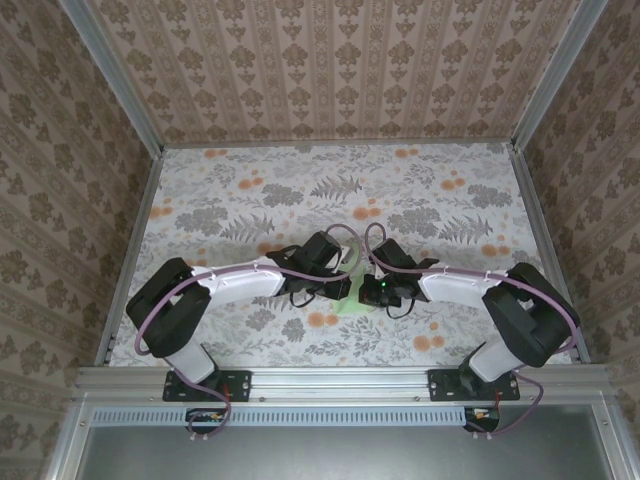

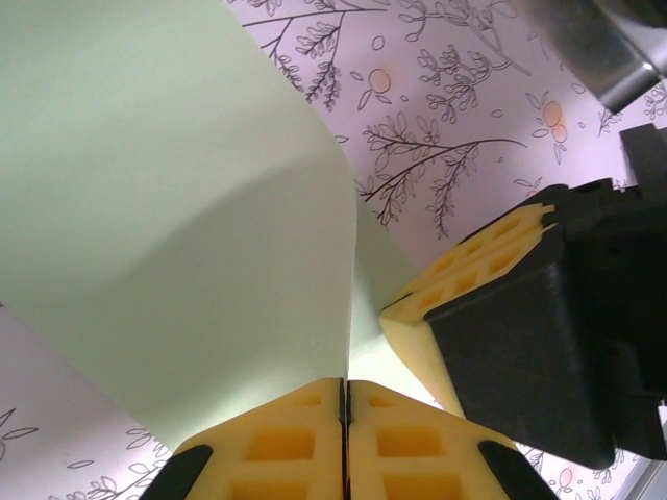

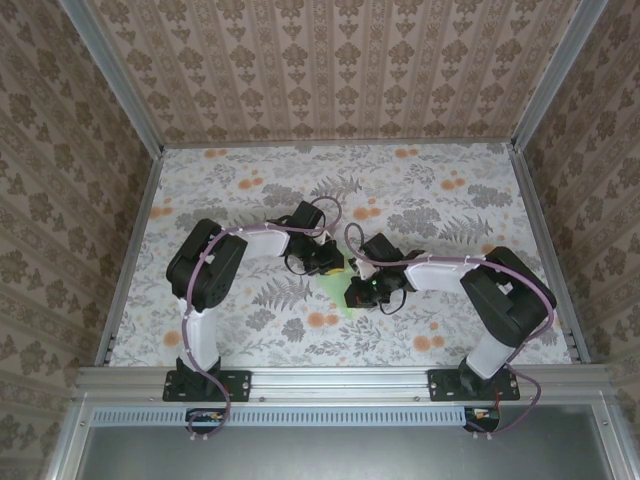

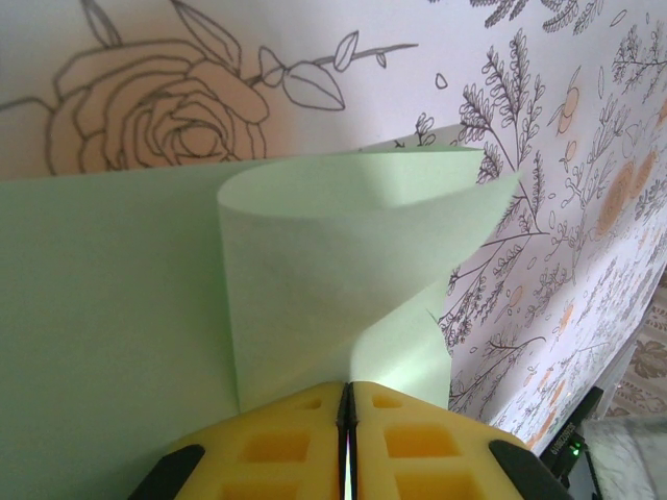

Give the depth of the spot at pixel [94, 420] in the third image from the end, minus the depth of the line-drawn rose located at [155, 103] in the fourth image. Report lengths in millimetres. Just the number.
65
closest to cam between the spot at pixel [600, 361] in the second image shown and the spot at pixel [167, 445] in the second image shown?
spot at pixel [600, 361] in the second image shown
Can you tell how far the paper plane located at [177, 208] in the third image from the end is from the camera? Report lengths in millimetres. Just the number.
119
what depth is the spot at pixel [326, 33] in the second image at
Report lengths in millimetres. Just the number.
139
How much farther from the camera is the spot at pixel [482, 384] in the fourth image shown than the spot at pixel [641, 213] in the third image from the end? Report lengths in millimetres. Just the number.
85
